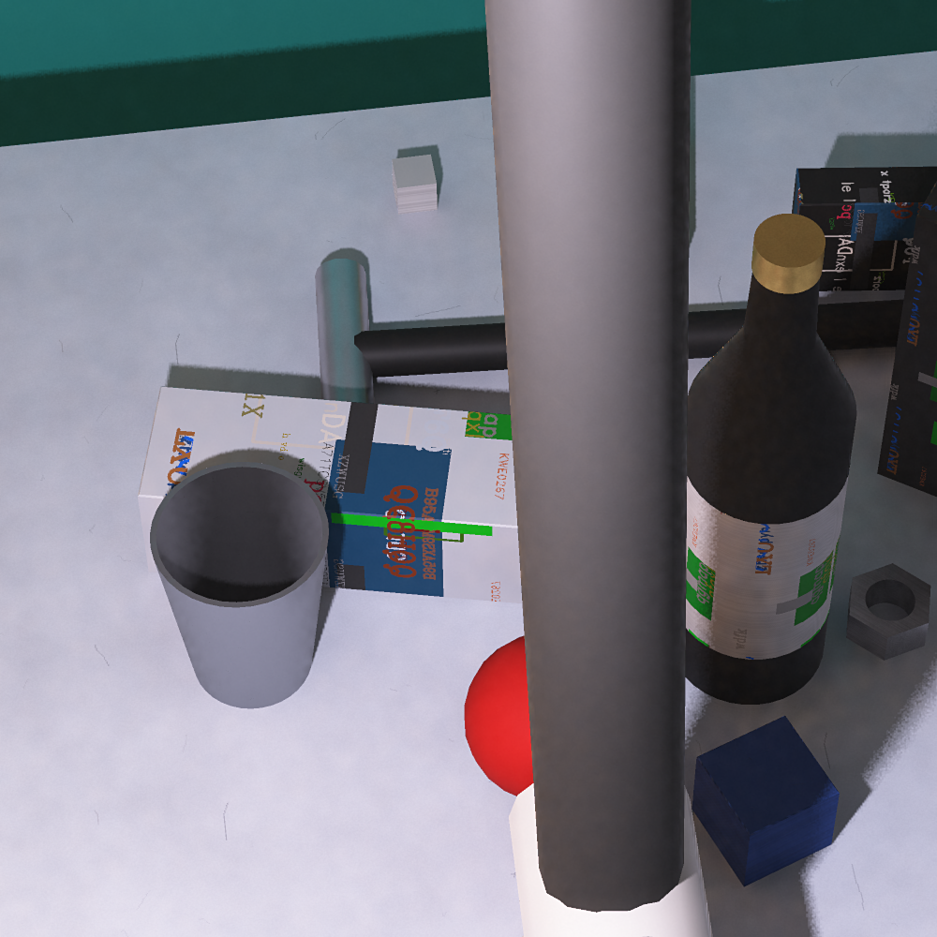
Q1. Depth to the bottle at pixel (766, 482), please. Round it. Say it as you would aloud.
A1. five feet

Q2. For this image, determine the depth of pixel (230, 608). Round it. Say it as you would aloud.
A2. five feet

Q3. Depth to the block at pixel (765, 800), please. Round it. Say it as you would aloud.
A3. five feet

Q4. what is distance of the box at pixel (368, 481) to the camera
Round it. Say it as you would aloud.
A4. five feet

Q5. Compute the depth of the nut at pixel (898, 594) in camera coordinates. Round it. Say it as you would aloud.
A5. five feet

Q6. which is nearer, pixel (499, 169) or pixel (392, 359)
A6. pixel (499, 169)

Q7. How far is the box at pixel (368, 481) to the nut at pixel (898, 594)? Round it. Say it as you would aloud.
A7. one foot

